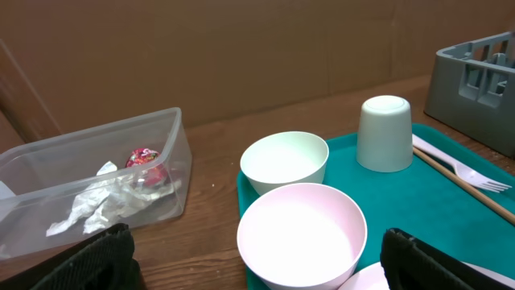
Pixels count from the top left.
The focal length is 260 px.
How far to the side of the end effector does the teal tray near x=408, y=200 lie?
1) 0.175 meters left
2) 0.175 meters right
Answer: 2)
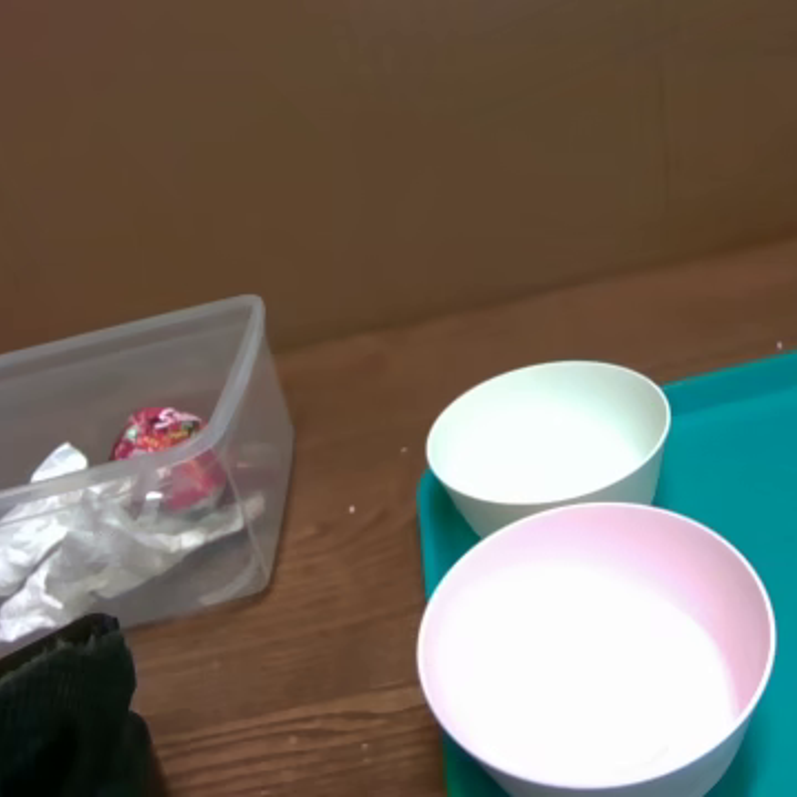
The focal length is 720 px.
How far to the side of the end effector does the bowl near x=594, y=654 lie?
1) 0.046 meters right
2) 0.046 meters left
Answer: 1)
